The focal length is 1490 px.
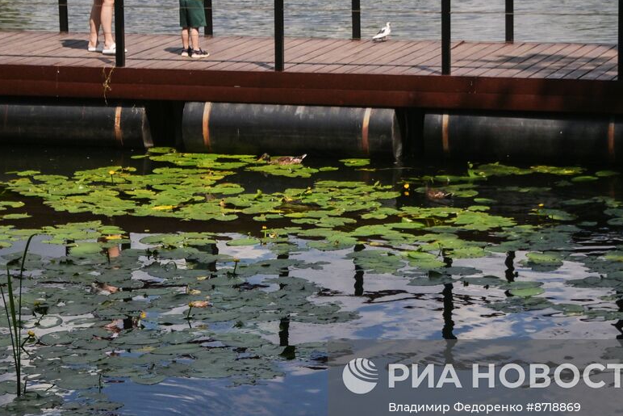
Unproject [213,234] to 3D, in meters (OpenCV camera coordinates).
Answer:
(-0.73, 0.20, 11.16)

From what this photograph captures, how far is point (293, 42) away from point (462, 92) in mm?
2766

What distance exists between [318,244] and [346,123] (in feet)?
9.14

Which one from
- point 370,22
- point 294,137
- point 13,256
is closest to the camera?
point 13,256

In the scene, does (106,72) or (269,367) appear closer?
(269,367)

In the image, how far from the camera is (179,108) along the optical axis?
14.2 metres

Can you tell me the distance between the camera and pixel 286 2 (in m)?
25.0

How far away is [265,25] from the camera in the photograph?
22098mm

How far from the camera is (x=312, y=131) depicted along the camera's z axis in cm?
1348

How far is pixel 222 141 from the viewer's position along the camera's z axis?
44.9 ft

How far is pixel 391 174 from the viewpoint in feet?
42.5

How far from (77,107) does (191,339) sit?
5714 millimetres

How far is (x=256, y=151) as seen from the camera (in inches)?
539

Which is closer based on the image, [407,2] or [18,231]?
[18,231]

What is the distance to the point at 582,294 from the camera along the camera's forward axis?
9.52 meters

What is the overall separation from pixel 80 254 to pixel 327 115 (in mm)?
3591

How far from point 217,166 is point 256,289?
3.71 m

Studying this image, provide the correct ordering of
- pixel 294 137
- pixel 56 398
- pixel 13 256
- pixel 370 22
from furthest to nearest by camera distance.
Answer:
pixel 370 22, pixel 294 137, pixel 13 256, pixel 56 398

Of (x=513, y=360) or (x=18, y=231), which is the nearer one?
(x=513, y=360)

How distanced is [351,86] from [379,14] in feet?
34.0

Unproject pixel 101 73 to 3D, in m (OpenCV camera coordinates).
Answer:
(-1.97, -1.26, 13.95)

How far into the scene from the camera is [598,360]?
27.6 ft

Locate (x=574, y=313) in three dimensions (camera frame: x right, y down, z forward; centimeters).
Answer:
(161, 65, 914)
